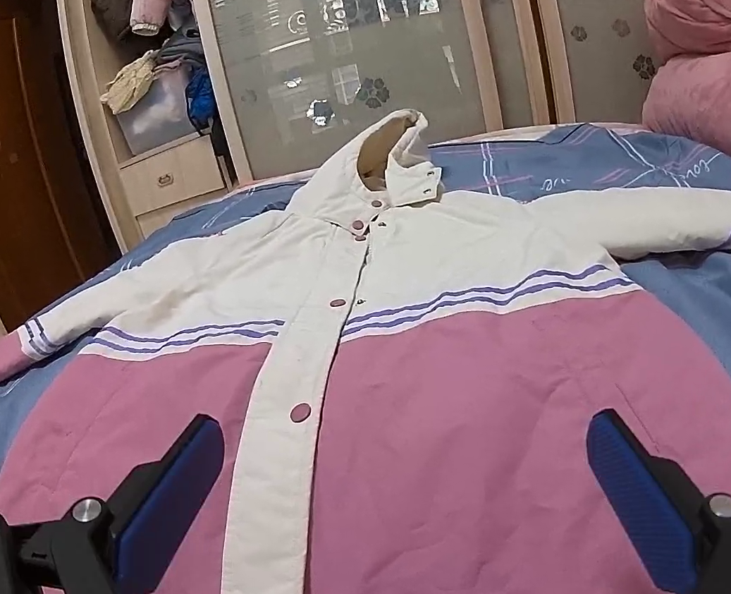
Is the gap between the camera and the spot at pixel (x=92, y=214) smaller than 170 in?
Yes

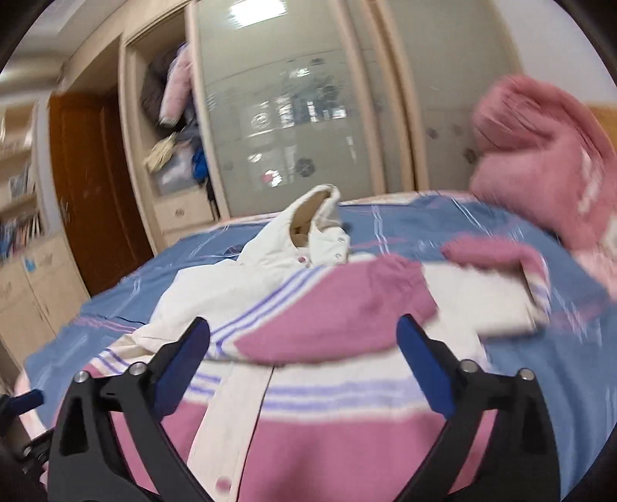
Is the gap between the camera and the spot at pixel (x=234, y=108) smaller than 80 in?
Yes

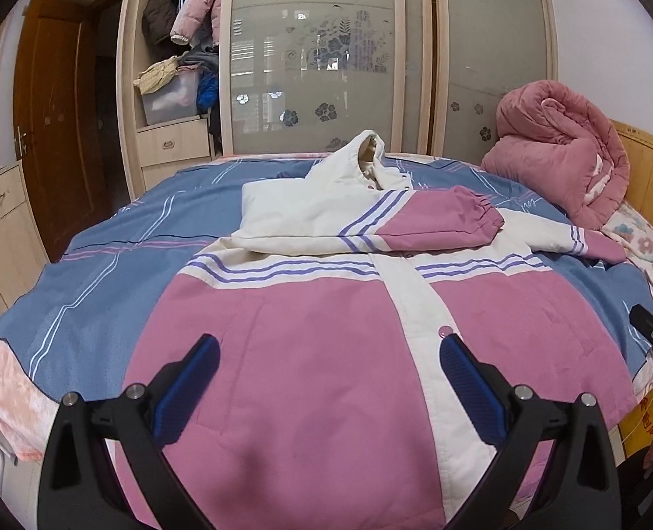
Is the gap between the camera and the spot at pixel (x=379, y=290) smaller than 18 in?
Yes

